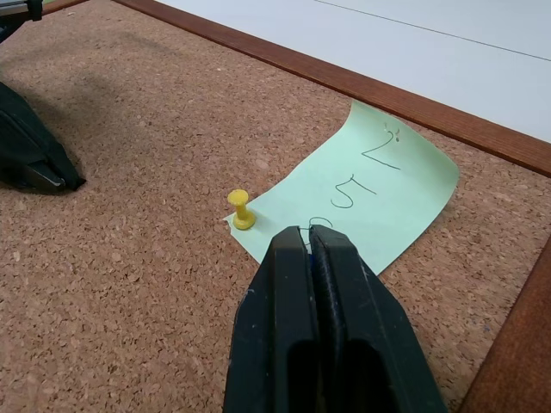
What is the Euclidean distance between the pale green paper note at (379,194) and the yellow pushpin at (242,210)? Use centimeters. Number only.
5.0
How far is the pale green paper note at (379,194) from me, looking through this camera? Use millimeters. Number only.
122
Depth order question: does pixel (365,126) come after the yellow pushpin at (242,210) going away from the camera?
yes
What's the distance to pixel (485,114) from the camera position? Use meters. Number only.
0.168
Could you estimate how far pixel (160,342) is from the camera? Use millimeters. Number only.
93
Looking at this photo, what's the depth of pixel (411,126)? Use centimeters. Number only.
14.8
